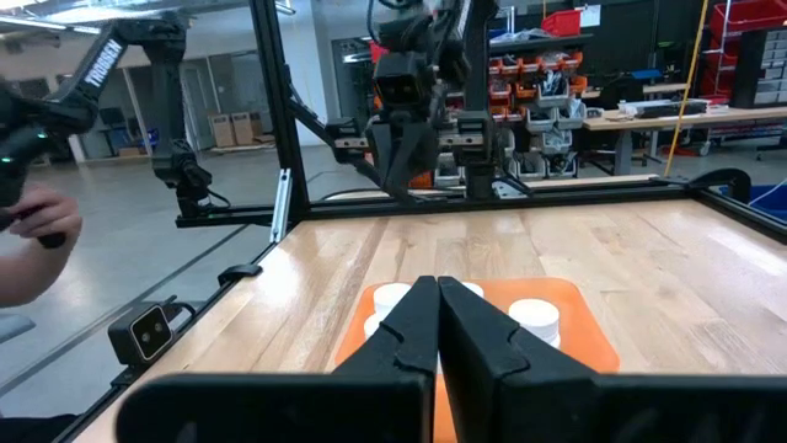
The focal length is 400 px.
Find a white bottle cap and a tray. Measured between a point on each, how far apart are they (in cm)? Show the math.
White bottle cap: pixel (534, 313), depth: about 30.1 cm
Tray: pixel (585, 345), depth: about 29.5 cm
Difference in the image plane: about 4.3 cm
Depth difference = 30.1 - 29.5 = 0.6 cm
Total distance = sqrt(difference in the image plane^2 + depth difference^2) = sqrt(4.3^2 + 0.6^2) = 4.3 cm
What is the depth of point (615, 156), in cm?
244.5
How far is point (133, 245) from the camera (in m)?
3.184
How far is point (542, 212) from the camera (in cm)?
70.3
